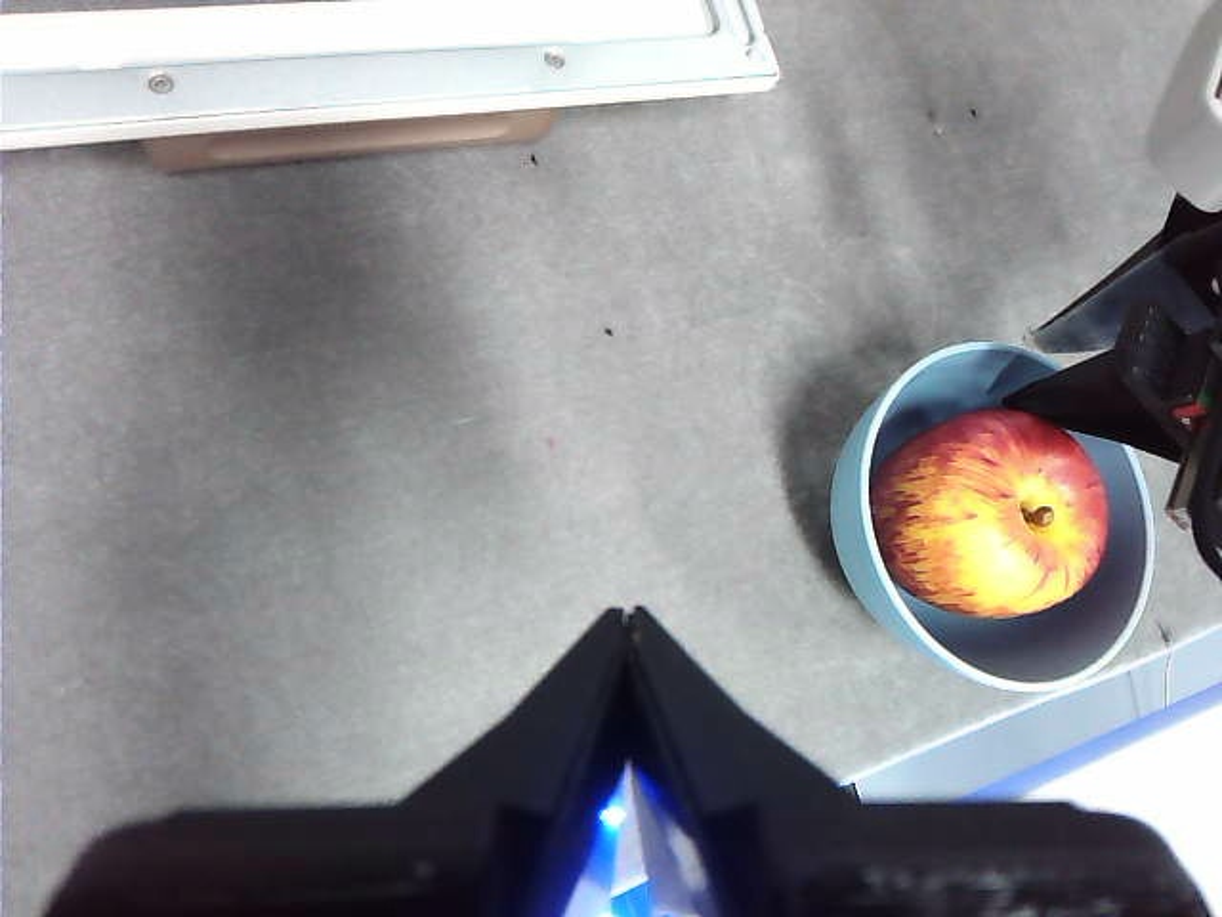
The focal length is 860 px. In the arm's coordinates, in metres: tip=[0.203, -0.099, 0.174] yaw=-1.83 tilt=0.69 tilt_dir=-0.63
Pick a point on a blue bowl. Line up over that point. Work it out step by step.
Blue bowl: at (1045, 650)
Where the gripper would land: (483, 674)
Offset right in the picture ≈ 0.196 m
Offset up in the picture ≈ 0.009 m
Picture right, in the arm's axes = (cos(yaw), sin(yaw)) = (cos(-1.83), sin(-1.83)) = (-0.256, -0.967)
Picture up, in the arm's axes = (-sin(yaw), cos(yaw)) = (0.967, -0.256)
Move = offset right × picture right + offset up × picture up = 0.196 × (-0.256, -0.967) + 0.009 × (0.967, -0.256) = (-0.041, -0.192) m
Target = tip + move = (0.203, -0.099) + (-0.041, -0.192) = (0.162, -0.291) m
Distance to move = √((-0.041)² + (-0.192)²) = 0.196 m
Lined up before the move (within 0.02 m)? 0.196 ≥ 0.02, so no
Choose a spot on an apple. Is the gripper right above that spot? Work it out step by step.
Apple: at (990, 501)
Where the gripper would land: (483, 674)
Offset right in the picture ≈ 0.155 m
Offset up in the picture ≈ 0.054 m
Picture right, in the arm's axes = (cos(yaw), sin(yaw)) = (cos(-1.83), sin(-1.83)) = (-0.256, -0.967)
Picture up, in the arm's axes = (-sin(yaw), cos(yaw)) = (0.967, -0.256)
Move = offset right × picture right + offset up × picture up = 0.155 × (-0.256, -0.967) + 0.054 × (0.967, -0.256) = (0.013, -0.164) m
Target = tip + move = (0.203, -0.099) + (0.013, -0.164) = (0.216, -0.263) m
Distance to move = √(0.013² + (-0.164)²) = 0.165 m
Lined up (within 0.02 m)? 0.165 ≥ 0.02, so no
